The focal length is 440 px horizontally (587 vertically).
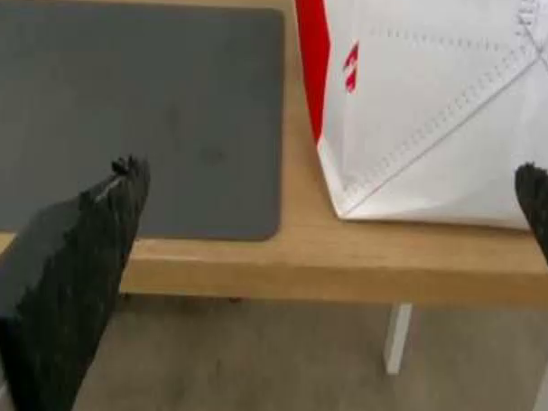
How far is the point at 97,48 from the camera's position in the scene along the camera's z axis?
50.8 cm

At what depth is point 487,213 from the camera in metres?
0.280

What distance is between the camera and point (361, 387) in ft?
3.983

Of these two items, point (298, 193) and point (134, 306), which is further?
point (134, 306)

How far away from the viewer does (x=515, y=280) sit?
0.280 metres

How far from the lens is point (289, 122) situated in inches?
16.06

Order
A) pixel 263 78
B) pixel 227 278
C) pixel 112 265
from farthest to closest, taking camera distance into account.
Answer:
1. pixel 263 78
2. pixel 227 278
3. pixel 112 265

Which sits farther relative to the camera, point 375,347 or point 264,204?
point 375,347

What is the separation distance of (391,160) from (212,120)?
18.5cm

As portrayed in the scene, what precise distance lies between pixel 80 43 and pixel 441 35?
42.4cm

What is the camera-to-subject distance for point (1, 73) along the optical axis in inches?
17.93

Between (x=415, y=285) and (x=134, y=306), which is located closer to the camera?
(x=415, y=285)

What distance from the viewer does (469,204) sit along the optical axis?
28.0 centimetres

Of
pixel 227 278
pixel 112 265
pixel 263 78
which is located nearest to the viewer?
pixel 112 265

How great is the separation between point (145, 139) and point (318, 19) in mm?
181

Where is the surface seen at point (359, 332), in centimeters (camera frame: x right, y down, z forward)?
(26.1, 28.8, 133.4)

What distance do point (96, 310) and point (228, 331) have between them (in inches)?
49.28

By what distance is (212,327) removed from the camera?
1330 millimetres

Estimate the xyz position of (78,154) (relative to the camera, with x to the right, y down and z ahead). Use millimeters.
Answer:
(-159, -32, 366)

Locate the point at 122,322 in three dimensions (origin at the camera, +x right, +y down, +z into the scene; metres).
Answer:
(-0.444, 0.257, 1.334)

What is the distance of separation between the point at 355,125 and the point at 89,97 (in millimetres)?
280

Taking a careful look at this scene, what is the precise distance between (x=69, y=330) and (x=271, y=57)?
1.466ft

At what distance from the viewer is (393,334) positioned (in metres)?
1.191
